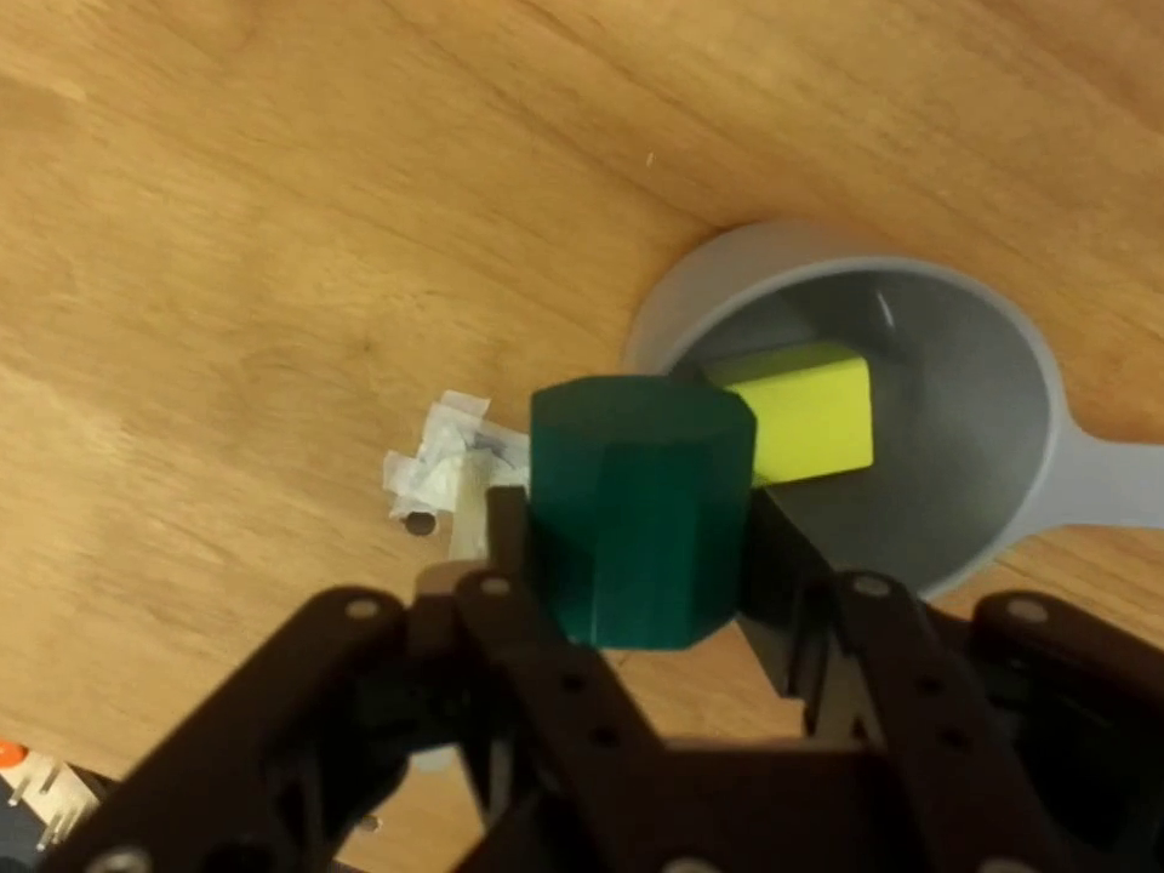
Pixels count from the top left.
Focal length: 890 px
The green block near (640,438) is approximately 3.6 centimeters in width.
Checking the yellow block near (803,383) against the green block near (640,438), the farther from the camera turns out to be the yellow block.
